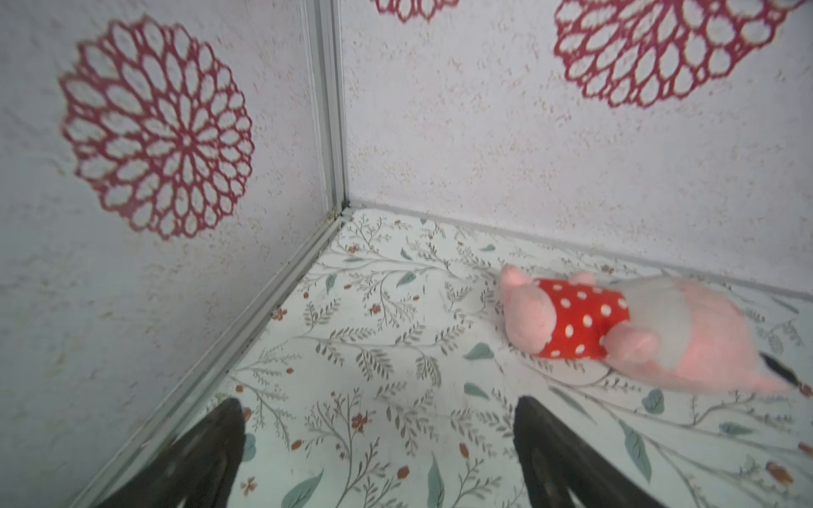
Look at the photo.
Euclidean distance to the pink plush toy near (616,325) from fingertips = 0.231 metres
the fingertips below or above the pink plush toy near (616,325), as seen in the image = below
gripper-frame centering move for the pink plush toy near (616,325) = right 0.190 metres; down 0.064 metres
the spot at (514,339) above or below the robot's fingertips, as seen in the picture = above
